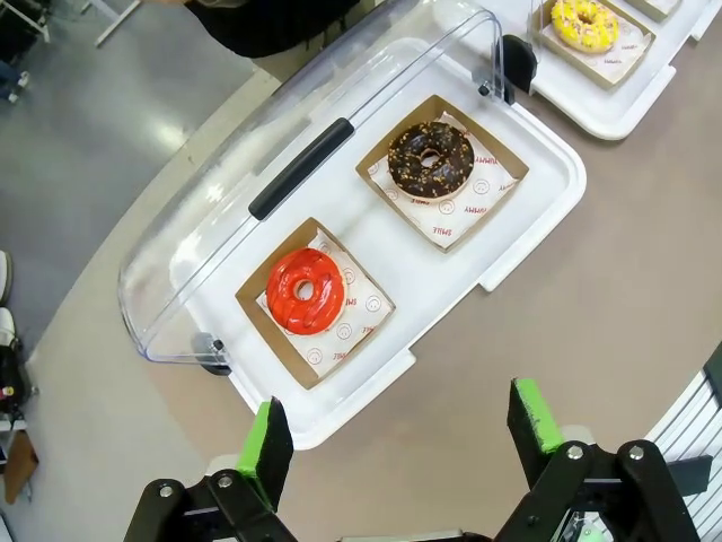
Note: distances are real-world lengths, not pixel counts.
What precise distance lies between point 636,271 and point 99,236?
179.2cm

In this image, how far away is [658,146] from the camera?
436mm

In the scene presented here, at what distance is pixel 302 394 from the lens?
40.8cm

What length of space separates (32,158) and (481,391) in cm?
243.6

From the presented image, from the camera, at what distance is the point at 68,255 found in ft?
4.96

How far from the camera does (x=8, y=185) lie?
1703 mm

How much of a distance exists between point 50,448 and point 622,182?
196.5 centimetres

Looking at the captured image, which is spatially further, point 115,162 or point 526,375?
point 115,162

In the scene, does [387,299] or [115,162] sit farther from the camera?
[115,162]

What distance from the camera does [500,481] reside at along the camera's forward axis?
0.38m

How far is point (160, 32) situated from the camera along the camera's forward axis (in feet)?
5.67

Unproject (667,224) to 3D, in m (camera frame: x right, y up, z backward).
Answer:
(0.408, 0.072, -0.416)

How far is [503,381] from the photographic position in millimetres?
406

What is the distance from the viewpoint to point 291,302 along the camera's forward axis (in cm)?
41.3

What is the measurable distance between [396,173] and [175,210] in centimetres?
24.3

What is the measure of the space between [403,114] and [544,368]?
1.089 ft

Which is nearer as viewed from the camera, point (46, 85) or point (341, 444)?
point (341, 444)

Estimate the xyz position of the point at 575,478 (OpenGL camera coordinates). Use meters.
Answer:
(0.057, -0.051, -0.085)

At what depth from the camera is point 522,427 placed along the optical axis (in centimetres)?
12.3

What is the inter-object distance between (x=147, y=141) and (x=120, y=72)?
23.06 inches

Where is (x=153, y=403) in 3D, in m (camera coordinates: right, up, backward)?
(-0.665, -0.415, -1.222)
